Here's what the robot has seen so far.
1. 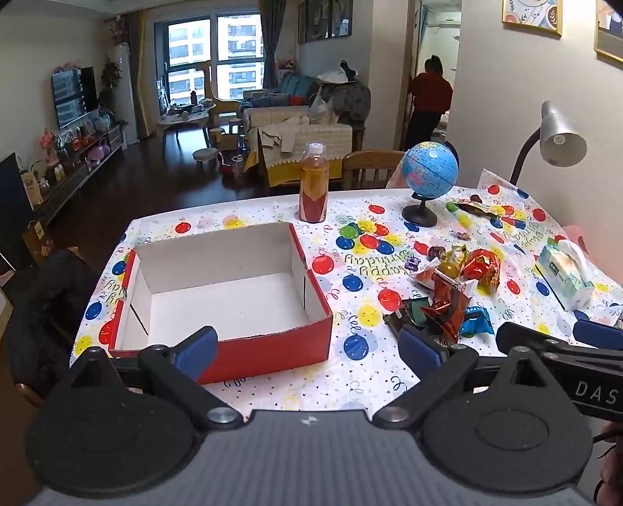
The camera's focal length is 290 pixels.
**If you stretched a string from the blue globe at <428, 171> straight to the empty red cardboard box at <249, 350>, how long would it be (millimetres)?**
528 mm

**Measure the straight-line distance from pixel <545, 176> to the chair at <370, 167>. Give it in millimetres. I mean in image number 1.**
692 mm

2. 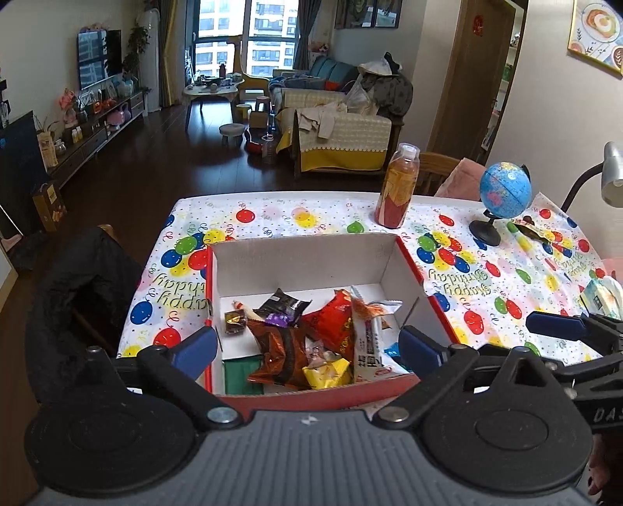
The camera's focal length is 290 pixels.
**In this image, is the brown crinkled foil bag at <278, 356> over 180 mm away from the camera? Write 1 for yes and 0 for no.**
1

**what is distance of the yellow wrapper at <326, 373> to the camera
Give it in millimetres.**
306 mm

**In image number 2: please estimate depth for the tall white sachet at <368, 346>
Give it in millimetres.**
317 mm

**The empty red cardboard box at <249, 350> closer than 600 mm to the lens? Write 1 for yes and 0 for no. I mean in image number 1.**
1

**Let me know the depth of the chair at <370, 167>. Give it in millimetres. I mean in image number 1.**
1087 mm

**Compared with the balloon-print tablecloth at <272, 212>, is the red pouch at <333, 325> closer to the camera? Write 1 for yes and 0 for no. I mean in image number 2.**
1

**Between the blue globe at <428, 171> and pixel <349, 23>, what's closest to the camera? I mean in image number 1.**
the blue globe at <428, 171>

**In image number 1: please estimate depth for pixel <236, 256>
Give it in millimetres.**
499 mm

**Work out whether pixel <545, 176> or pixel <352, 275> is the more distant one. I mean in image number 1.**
pixel <545, 176>

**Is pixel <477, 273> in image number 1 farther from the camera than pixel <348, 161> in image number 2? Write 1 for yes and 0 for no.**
0

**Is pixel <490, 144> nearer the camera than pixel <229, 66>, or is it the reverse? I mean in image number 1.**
pixel <490, 144>

